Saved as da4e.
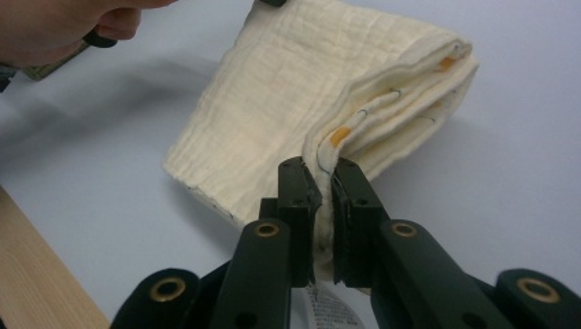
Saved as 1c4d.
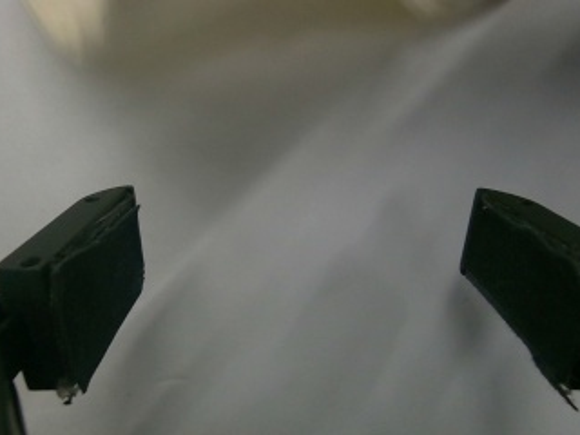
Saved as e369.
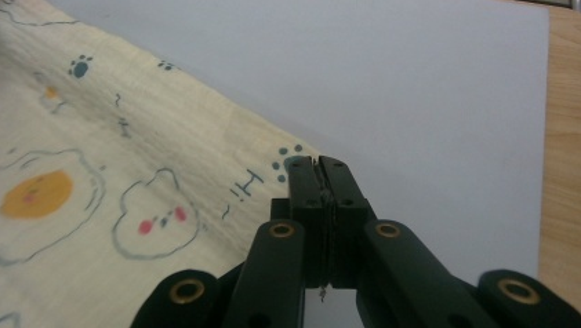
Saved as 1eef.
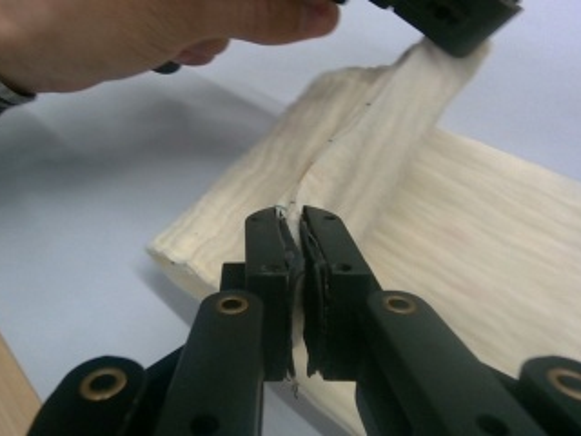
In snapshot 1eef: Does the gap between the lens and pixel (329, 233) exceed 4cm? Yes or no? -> yes
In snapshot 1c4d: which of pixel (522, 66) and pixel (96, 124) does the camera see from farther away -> pixel (522, 66)
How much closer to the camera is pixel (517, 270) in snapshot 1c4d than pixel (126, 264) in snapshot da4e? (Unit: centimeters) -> 10.1
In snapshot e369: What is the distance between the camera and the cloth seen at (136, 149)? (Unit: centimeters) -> 18.8
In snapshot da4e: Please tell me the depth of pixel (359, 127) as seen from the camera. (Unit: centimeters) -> 10.5
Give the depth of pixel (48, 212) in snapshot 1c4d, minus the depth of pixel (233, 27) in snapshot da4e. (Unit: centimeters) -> -16.9
